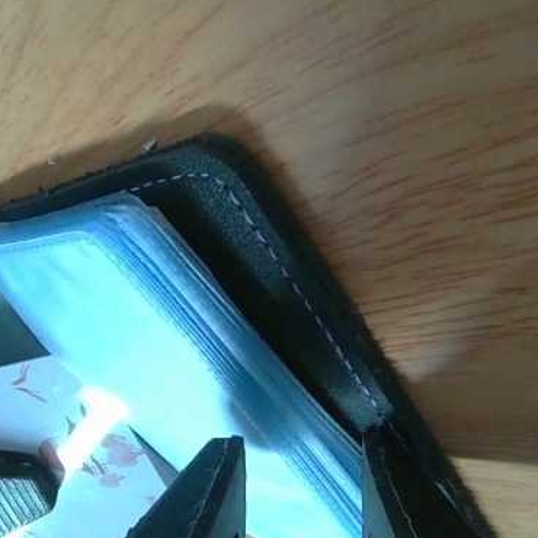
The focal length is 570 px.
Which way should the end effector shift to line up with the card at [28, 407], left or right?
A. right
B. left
B
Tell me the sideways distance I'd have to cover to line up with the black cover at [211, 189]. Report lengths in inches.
0.4 inches to the left
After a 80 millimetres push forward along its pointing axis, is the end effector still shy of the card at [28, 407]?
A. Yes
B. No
B
